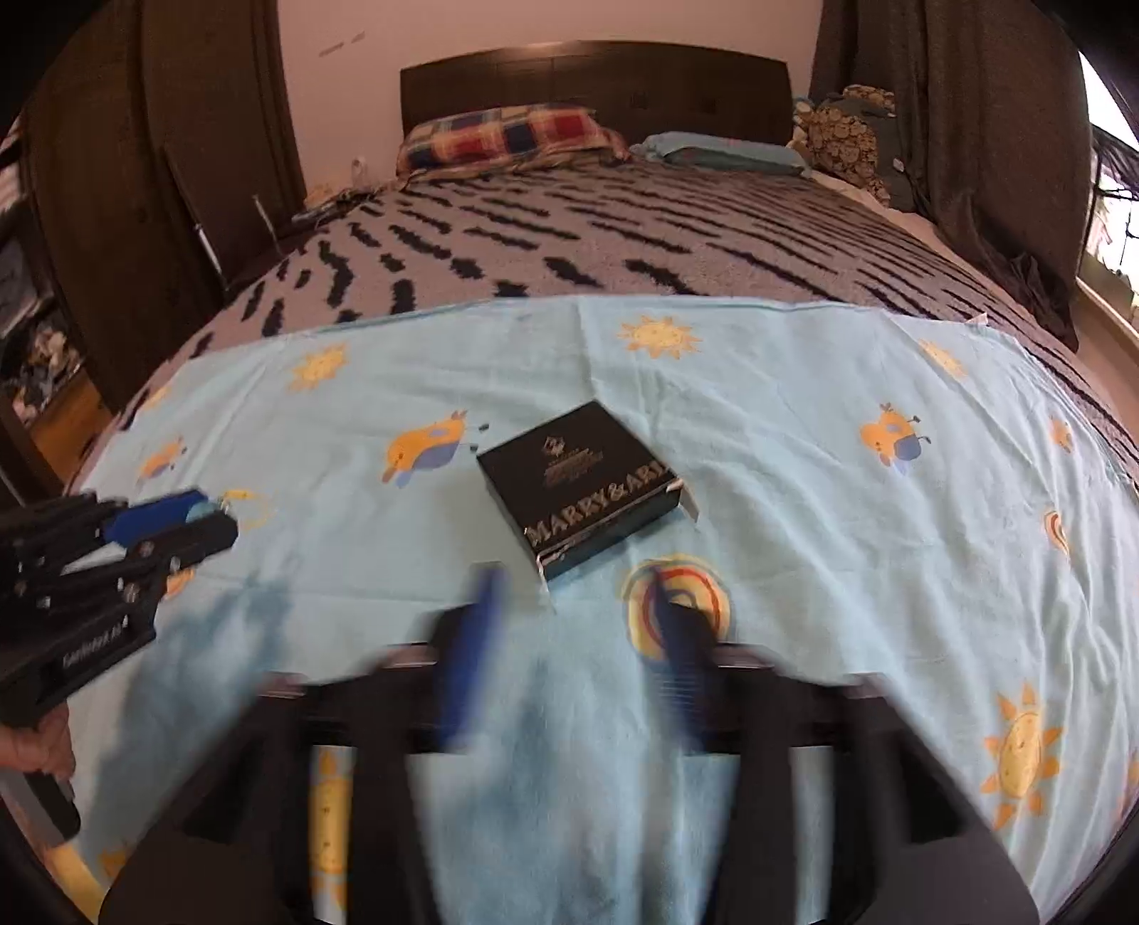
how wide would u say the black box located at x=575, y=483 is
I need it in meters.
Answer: 0.069 m.
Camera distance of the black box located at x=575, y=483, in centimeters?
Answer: 18.9 cm.
